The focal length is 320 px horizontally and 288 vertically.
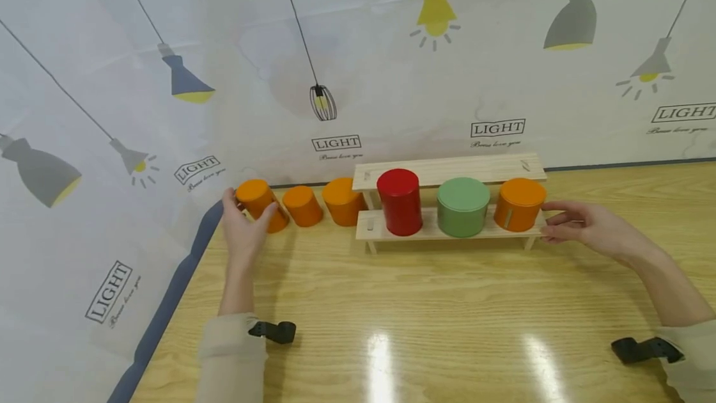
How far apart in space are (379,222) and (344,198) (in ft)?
0.26

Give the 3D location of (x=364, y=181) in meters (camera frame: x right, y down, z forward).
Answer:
(0.010, -0.036, 0.533)

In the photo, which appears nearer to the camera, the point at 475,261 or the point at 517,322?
the point at 517,322

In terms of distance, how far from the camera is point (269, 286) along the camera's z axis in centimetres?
55.1

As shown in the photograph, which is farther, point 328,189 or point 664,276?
point 328,189

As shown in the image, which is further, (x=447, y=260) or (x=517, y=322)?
(x=447, y=260)

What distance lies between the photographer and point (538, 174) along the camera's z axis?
18.40 inches

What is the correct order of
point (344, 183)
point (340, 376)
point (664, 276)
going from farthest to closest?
point (344, 183), point (340, 376), point (664, 276)

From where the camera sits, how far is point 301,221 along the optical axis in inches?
24.17

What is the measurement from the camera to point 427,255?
0.53m

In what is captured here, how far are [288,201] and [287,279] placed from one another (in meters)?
0.16

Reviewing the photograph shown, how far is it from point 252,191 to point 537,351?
0.51m

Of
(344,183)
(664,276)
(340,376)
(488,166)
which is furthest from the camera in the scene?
(344,183)

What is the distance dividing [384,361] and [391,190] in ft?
0.85

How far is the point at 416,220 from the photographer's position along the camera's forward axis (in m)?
0.49

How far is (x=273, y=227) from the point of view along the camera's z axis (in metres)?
0.63

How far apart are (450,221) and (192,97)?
467mm

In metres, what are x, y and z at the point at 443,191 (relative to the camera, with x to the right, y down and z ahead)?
(0.125, -0.017, 0.461)

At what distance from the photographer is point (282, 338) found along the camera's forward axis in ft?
1.49

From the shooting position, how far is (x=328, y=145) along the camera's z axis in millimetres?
619

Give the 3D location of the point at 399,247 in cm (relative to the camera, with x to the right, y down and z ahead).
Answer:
(7.1, 8.8, 54.4)

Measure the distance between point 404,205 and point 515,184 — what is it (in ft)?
0.53

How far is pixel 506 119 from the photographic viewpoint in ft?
1.78
